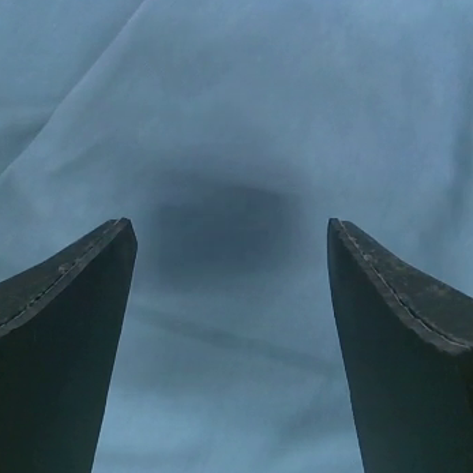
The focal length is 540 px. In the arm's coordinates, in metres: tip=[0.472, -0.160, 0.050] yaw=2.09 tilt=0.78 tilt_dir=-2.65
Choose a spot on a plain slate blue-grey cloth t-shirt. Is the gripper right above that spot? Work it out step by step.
Plain slate blue-grey cloth t-shirt: pixel (229, 45)
Spot straight below the gripper: (230, 213)
Gap right in the image ~ 0.000 m
Gap up in the image ~ 0.054 m
Image right, in the arm's axes = (cos(yaw), sin(yaw)) = (cos(2.09), sin(2.09)) = (-0.496, 0.868)
Image up, in the arm's axes = (-sin(yaw), cos(yaw)) = (-0.868, -0.496)
Move = gap right * image right + gap up * image up = 0.000 * (-0.496, 0.868) + 0.054 * (-0.868, -0.496) = (-0.047, -0.027) m
Target = tip + move = (0.472, -0.160) + (-0.047, -0.027) = (0.425, -0.187) m
Length of the move = sqrt((-0.047)**2 + (-0.027)**2) = 0.054 m
Lined up (within 0.02 m)? 0.054 >= 0.02, so no
